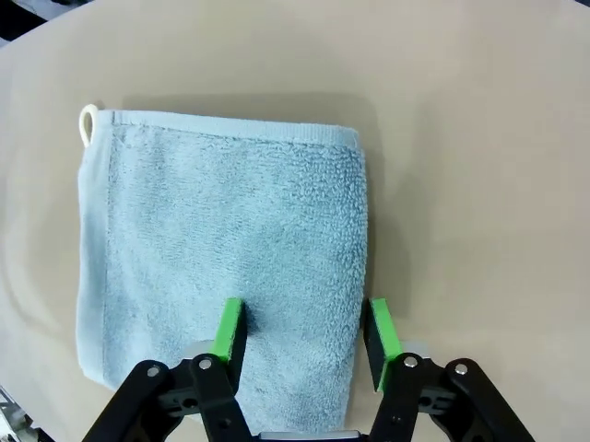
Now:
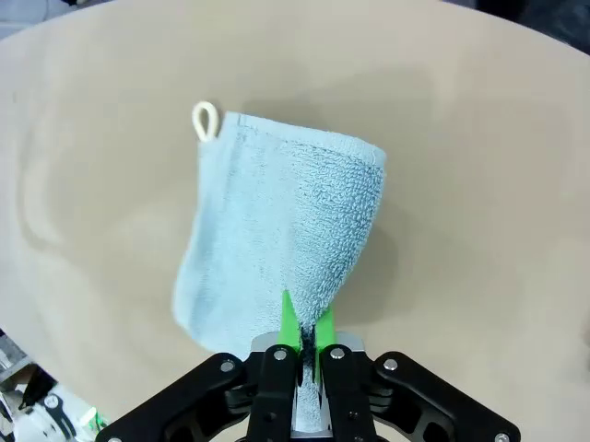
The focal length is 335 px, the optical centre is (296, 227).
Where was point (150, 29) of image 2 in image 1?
[137, 33]
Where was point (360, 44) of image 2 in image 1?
[492, 52]
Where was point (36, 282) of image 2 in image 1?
[31, 356]
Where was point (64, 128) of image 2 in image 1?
[36, 180]
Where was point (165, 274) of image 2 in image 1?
hidden
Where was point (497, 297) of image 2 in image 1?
out of view
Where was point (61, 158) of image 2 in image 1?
[36, 220]
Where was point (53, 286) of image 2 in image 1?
[51, 366]
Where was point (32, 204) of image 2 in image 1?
[14, 271]
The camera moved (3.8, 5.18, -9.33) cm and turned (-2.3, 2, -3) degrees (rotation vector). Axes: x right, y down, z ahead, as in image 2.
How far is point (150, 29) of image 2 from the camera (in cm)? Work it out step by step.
Match in image 1: (137, 33)
Lens distortion: too large to triangulate
Estimated depth: about 24.3 cm
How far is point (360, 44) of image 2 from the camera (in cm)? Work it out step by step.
Match in image 1: (492, 52)
Lens distortion: too large to triangulate
Estimated depth: about 20.2 cm
